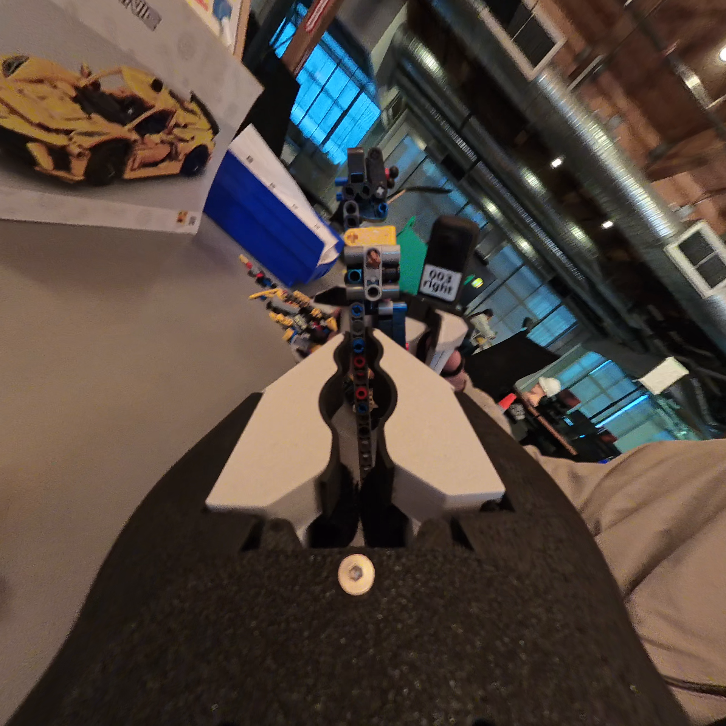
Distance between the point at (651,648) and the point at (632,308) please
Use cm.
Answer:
~606.5 cm
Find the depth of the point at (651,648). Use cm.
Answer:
~25.2 cm
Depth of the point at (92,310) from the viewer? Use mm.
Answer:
~217 mm
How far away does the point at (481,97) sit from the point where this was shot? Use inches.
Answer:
~171.1 in
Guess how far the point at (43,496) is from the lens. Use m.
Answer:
~0.133 m
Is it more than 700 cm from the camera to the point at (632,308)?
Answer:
no
